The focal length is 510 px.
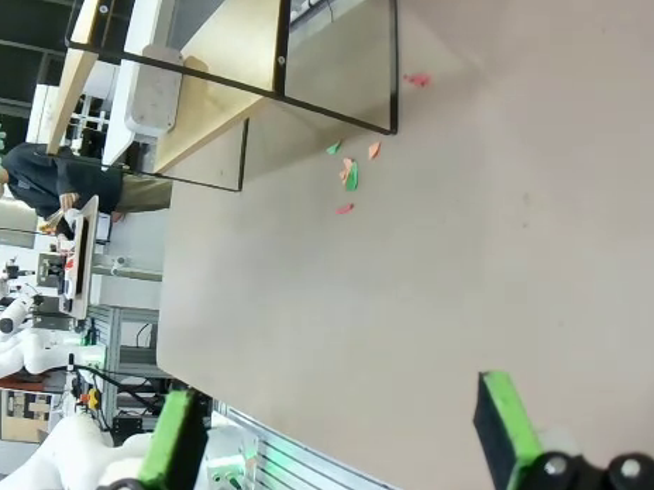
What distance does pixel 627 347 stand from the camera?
32.3 centimetres

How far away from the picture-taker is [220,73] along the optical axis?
23.71 inches

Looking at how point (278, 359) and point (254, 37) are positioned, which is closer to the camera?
point (254, 37)

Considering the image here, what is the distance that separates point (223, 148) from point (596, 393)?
2.691 feet

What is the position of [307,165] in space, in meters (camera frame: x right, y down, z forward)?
(-0.026, -0.114, 0.719)

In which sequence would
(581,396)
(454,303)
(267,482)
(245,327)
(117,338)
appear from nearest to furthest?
1. (581,396)
2. (454,303)
3. (245,327)
4. (267,482)
5. (117,338)

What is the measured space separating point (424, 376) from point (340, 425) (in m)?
0.15

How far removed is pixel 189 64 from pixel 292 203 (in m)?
0.26

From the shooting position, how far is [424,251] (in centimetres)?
51.2

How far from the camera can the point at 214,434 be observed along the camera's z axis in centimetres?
103.9

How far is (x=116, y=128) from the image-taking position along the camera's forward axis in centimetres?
197.3

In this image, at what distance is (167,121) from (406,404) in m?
0.53

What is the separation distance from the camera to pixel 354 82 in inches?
25.54

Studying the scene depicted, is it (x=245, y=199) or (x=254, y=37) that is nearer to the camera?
(x=254, y=37)

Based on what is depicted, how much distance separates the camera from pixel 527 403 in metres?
0.39

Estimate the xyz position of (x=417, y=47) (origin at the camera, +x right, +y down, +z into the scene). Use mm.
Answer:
(109, -229, 553)

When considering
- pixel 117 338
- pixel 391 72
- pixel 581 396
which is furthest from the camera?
pixel 117 338

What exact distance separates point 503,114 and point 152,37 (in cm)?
157.9

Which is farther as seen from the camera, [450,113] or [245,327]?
[245,327]

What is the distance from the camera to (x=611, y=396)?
0.33 m

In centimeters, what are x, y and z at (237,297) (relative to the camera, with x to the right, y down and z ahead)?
(-15.1, 9.0, 84.9)

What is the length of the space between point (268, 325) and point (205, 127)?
308 millimetres

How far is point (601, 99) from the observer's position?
361 millimetres
